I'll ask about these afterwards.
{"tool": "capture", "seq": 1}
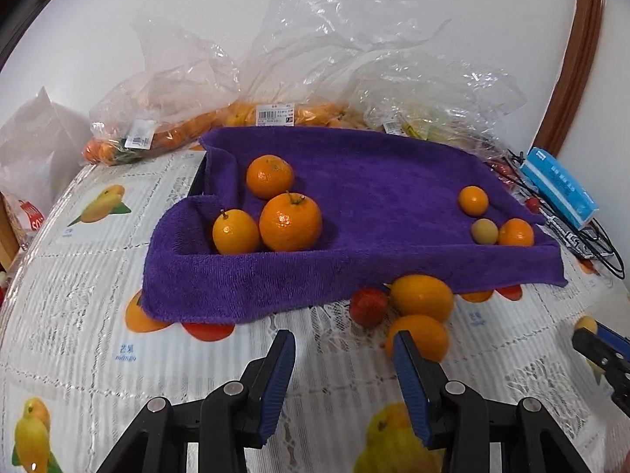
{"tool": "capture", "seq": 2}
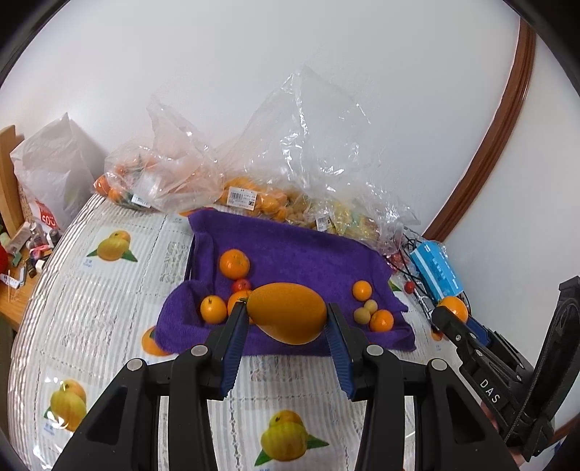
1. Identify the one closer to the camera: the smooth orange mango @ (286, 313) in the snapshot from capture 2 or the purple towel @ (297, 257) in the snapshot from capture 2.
The smooth orange mango is nearer.
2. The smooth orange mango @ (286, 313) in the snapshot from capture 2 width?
It measures about 4.2 centimetres.
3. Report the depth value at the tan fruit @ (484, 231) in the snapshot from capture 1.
22.7 centimetres, roughly.
